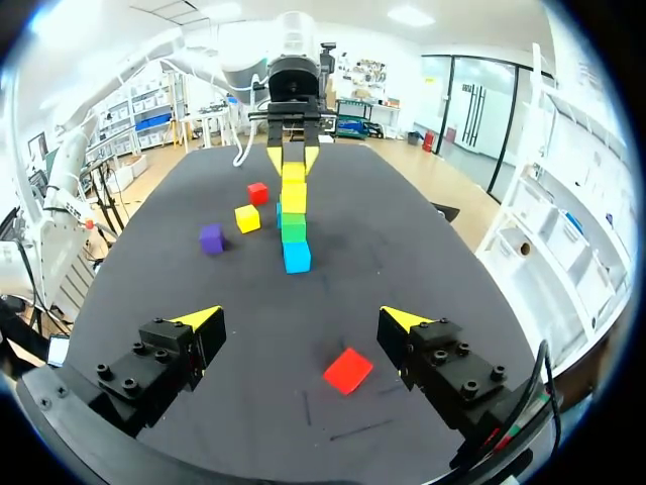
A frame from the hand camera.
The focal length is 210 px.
* **pixel of the red cube:** x=348, y=371
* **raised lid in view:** N.
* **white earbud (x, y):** Not in this picture.
* **estimated depth of the point at x=142, y=165:** 243.1 centimeters.
* **the point at x=267, y=202 observed depth:** 40.0 centimeters.
